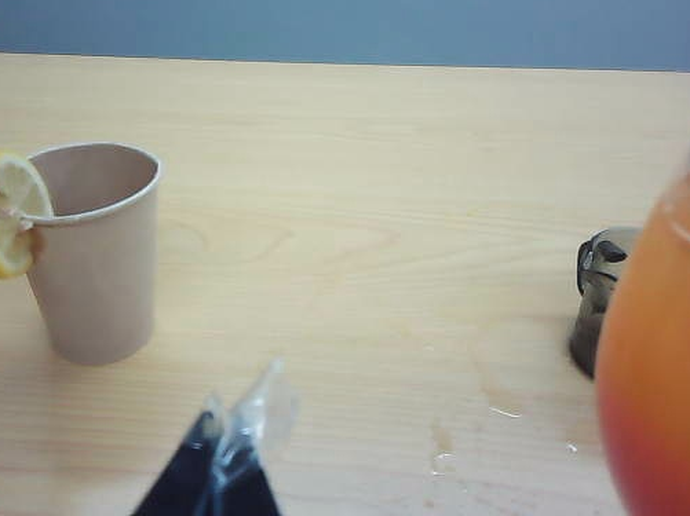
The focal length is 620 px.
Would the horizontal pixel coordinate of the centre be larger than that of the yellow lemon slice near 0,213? Yes.
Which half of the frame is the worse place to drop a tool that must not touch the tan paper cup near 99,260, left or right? Left.
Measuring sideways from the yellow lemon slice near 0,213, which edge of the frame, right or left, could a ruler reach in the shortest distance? Left.
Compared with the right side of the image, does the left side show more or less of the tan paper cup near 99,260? More.
